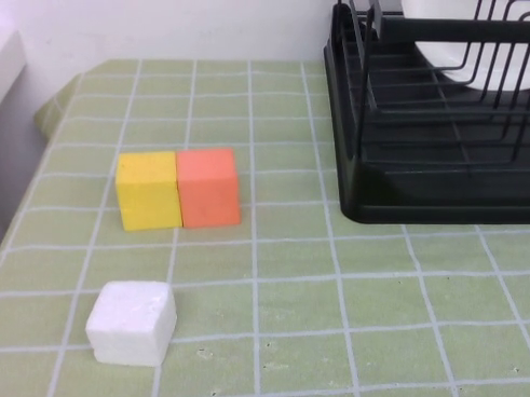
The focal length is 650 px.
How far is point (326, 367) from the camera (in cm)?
33.5
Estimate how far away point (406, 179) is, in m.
0.42
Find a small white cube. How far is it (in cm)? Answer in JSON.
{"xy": [131, 323], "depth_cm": 31.9}
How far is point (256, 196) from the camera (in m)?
0.45
